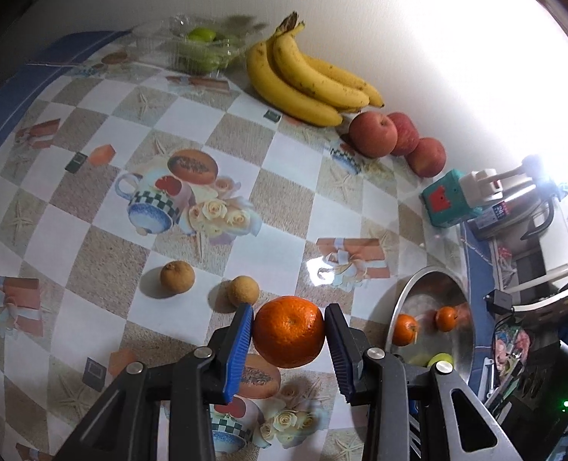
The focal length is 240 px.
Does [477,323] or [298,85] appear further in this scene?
[477,323]

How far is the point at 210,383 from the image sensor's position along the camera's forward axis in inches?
2.44

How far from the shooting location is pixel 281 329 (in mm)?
104

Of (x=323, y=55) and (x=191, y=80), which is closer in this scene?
(x=191, y=80)

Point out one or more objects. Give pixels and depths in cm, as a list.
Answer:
- orange mandarin [288, 331]: 10.4 cm

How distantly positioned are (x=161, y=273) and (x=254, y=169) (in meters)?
0.14

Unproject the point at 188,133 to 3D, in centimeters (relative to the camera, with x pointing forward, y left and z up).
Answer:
(22.6, 10.5, 10.9)

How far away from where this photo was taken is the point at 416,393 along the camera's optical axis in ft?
0.19

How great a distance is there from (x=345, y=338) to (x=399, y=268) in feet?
0.75

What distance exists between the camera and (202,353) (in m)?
0.07

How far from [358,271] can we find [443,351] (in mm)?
212

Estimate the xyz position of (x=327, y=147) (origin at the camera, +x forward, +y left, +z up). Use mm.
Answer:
(300, -58, 114)

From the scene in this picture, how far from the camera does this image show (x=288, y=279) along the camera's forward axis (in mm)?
211

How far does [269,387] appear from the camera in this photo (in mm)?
166

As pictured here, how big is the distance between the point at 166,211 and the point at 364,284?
0.21 m

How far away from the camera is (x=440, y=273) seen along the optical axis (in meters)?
0.26

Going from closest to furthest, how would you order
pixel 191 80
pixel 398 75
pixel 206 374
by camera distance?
pixel 206 374 → pixel 191 80 → pixel 398 75

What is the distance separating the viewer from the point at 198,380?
0.06 meters
